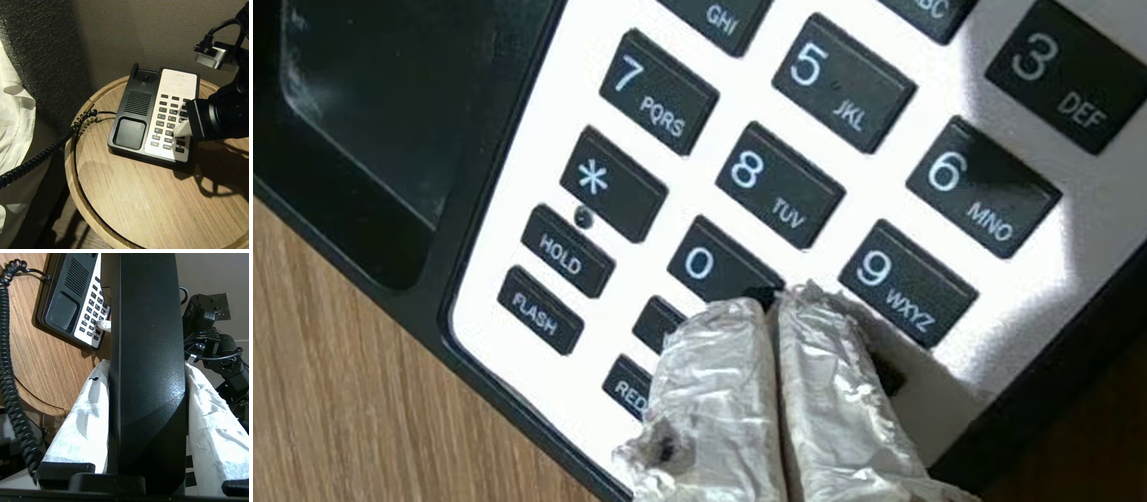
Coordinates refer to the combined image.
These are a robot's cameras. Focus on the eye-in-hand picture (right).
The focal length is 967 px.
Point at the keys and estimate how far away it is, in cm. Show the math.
Position in the image: (838, 88)
Opposite edges: (792, 47), (894, 121)
Size in the image = √((894 − 792)² + (121 − 47)²) = 126 px
Physical size ≈ 1.5 cm
Depth = focal length × physical size ÷ size in the image = 967 × 1.5 ÷ 126 = 11.5 cm
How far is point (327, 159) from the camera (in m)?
0.173
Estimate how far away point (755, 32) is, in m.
0.113
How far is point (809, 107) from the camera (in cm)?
11.3
